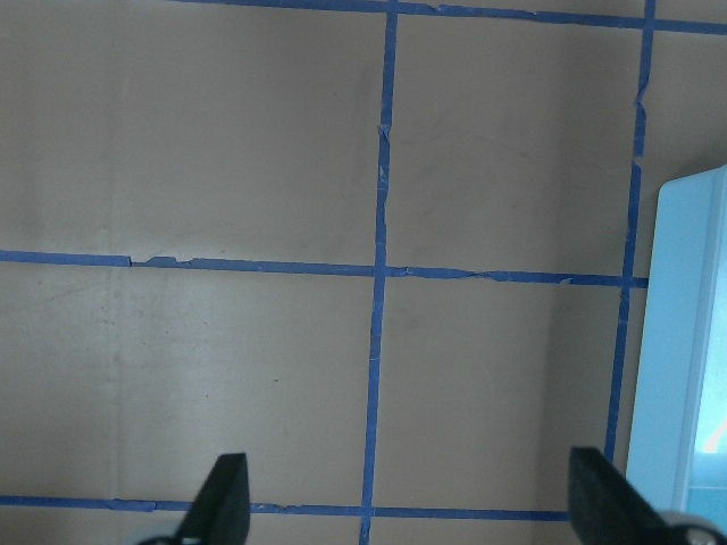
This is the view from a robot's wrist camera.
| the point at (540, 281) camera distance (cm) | 50.6 |
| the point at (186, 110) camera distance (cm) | 48.0 |
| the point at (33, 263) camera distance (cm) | 49.0 |
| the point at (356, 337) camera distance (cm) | 50.7 |
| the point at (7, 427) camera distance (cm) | 50.5 |
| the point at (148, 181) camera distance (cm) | 48.5 |
